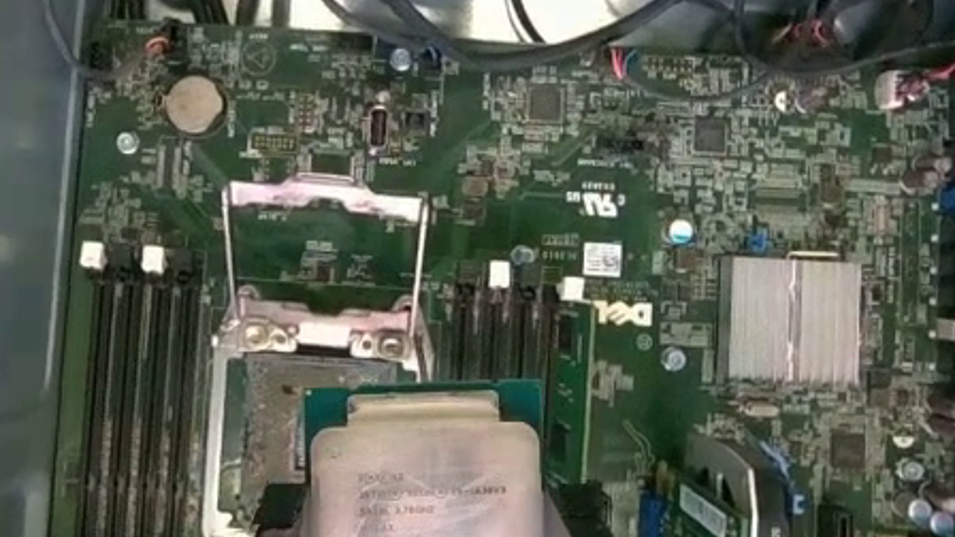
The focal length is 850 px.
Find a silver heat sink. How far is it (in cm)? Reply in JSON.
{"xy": [794, 318], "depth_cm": 28.2}
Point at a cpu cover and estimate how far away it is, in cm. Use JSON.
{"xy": [325, 194], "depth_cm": 25.6}
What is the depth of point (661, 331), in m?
0.291
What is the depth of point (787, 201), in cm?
29.3
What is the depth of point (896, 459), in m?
0.287
